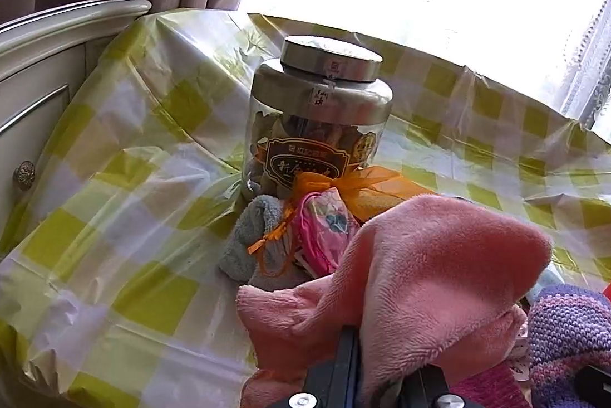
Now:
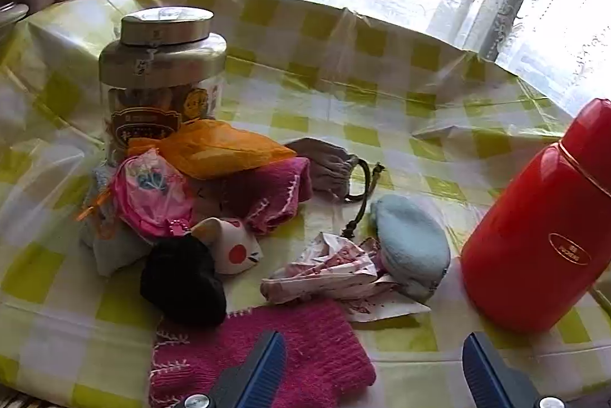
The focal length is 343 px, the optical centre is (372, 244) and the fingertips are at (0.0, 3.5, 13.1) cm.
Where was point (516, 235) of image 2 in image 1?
out of view
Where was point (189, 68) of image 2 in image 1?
[359, 109]
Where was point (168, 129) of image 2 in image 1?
[333, 168]
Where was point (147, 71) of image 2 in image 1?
[325, 103]
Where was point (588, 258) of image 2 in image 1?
out of view
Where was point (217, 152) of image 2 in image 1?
[391, 201]
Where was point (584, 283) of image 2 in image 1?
out of view
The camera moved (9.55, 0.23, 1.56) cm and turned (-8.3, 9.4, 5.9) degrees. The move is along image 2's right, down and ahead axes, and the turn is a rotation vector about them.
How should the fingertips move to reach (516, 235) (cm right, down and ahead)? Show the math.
Same point in image 1: out of view, so can't triangulate
Depth by eye ≈ 27.9 cm
Right of the camera ≈ 12.5 cm
Down from the camera ≈ -0.7 cm
Offset = (right, down, depth) - fingertips = (12.5, -0.7, 27.9) - (0.0, 3.5, 13.1) = (12.5, -4.2, 14.8) cm
Between the fingers? no
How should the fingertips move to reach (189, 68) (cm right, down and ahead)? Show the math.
Same point in image 1: (359, 109)
Lens distortion: too large to triangulate
Depth by eye ≈ 23.9 cm
Right of the camera ≈ -15.9 cm
Down from the camera ≈ -15.3 cm
Offset = (right, down, depth) - fingertips = (-15.9, -15.3, 23.9) - (0.0, 3.5, 13.1) = (-15.9, -18.8, 10.8) cm
Between the fingers? no
